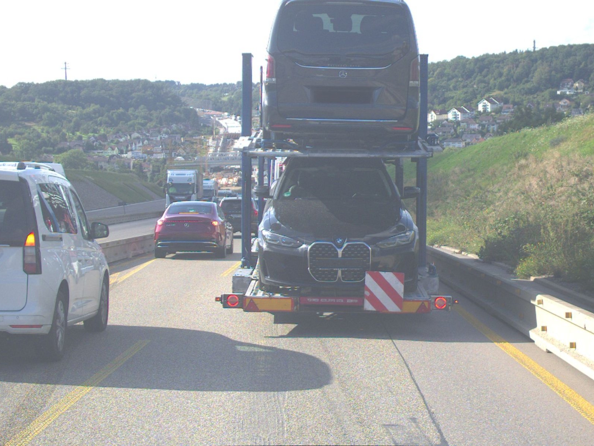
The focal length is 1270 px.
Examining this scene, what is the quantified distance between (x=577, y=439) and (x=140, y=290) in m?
13.4

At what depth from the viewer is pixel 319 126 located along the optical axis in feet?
46.8

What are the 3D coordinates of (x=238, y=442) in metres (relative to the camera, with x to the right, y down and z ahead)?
(-0.37, 1.36, 7.95)

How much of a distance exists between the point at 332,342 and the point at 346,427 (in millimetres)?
5040

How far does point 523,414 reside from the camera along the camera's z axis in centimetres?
901

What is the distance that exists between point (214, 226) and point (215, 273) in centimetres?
640

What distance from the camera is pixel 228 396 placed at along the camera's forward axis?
980 centimetres

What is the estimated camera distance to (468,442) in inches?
317

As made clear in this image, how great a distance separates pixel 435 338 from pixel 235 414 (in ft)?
16.8

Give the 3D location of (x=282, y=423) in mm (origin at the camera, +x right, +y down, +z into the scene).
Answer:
(-100, 1359, 8696)

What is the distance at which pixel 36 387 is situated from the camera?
1049 centimetres

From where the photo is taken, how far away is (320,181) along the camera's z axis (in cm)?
1628

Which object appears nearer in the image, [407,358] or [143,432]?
[143,432]

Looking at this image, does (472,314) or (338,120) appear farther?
(472,314)

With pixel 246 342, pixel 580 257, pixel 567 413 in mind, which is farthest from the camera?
pixel 580 257

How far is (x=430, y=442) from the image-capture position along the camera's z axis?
8.13m

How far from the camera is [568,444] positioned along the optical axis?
795 cm

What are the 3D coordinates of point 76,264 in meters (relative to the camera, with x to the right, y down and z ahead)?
(-2.09, 0.39, 12.08)

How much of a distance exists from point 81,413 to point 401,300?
5.26 m

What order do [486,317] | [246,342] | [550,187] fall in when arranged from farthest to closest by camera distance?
[550,187] → [486,317] → [246,342]

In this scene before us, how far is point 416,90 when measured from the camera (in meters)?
14.3

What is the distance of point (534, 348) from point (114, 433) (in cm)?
604

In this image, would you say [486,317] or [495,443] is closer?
[495,443]
